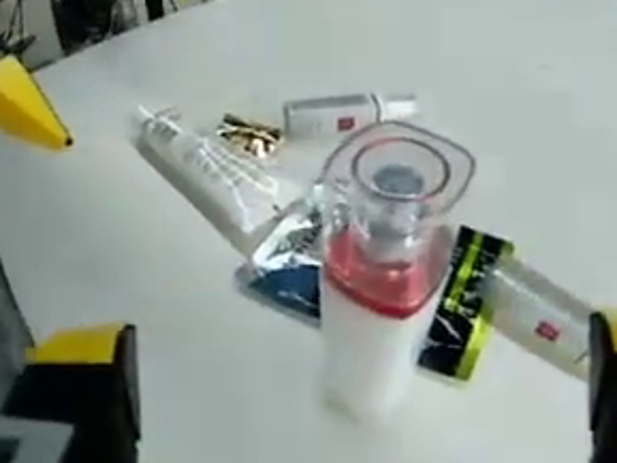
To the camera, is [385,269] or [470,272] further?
[470,272]

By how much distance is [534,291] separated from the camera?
246mm

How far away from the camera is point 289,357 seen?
0.853 feet

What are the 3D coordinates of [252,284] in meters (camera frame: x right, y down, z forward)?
(-0.036, 0.035, 0.291)

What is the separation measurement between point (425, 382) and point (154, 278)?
185mm

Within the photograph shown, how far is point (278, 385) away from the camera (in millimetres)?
248

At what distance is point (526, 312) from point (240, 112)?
1.027ft

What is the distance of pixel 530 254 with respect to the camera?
0.971 ft

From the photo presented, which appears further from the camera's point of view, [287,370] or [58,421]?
[287,370]

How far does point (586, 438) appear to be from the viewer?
204mm

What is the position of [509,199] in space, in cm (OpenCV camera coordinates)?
(15.8, -2.1, 33.2)

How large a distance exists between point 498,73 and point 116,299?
0.453 m

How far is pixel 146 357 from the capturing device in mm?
259

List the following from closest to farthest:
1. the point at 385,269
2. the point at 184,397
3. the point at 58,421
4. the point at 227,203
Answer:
the point at 58,421 < the point at 385,269 < the point at 184,397 < the point at 227,203

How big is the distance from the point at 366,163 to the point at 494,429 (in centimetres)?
18.2

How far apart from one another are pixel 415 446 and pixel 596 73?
50.3 centimetres

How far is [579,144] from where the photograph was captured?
0.372 m

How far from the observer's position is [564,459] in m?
0.199

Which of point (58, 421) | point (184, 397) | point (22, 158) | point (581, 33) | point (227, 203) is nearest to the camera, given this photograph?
point (58, 421)

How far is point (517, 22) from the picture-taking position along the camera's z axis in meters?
0.564

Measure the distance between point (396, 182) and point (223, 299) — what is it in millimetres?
191

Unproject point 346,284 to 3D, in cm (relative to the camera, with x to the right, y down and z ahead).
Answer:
(1.2, 1.7, 14.5)
